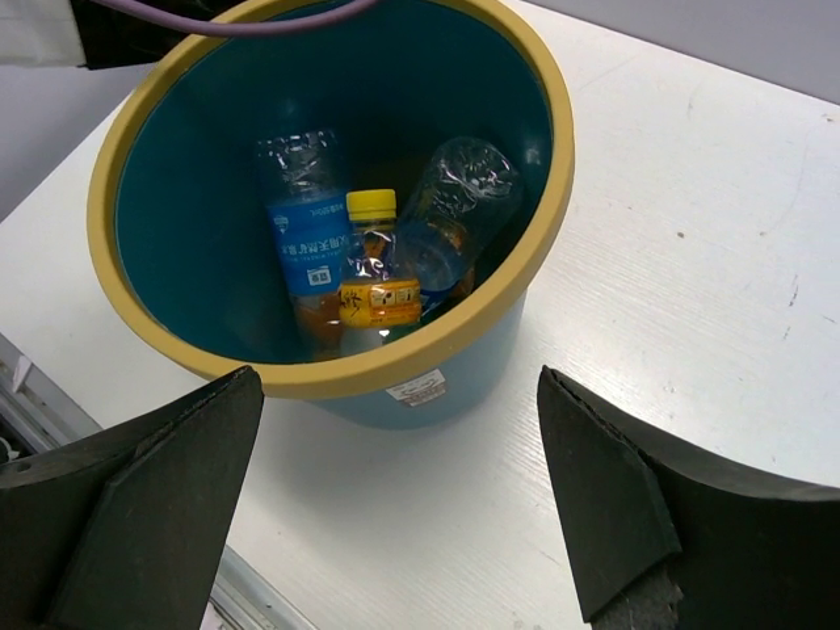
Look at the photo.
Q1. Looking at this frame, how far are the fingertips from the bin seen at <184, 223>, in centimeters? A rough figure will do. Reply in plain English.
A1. Measured from the fingertips, the bin seen at <184, 223> is 24 cm away.

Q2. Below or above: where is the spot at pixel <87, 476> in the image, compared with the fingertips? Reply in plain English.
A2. The spot at pixel <87, 476> appears below the fingertips in the image.

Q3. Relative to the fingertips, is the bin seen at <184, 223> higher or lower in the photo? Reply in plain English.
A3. The bin seen at <184, 223> is higher in the photo.

